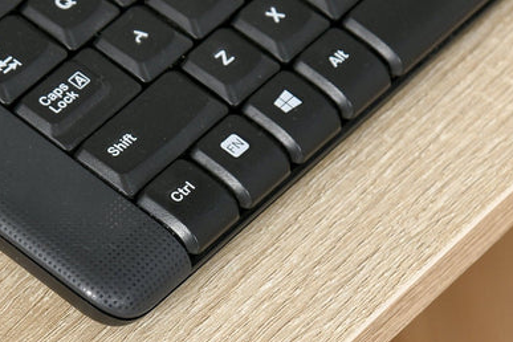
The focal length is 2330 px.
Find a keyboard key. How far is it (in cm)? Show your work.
Position in the image: (150, 133)
Endpoints: (96, 172), (206, 93)
Span in pixels = sqrt((206 - 96)^2 + (172 - 93)^2) = 135 px
True span ≈ 3.4 cm
Depth = focal length * true span / span in pixels = 2330 * 3.4 / 135 = 58.7 cm
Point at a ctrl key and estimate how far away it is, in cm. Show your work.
Position in the image: (190, 206)
Endpoints: (153, 180), (227, 229)
Span in pixels = sqrt((227 - 153)^2 + (229 - 180)^2) = 89 px
True span ≈ 2.2 cm
Depth = focal length * true span / span in pixels = 2330 * 2.2 / 89 = 57.6 cm
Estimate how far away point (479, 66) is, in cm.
62.0
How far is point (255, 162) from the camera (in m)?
0.58
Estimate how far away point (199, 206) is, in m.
0.58
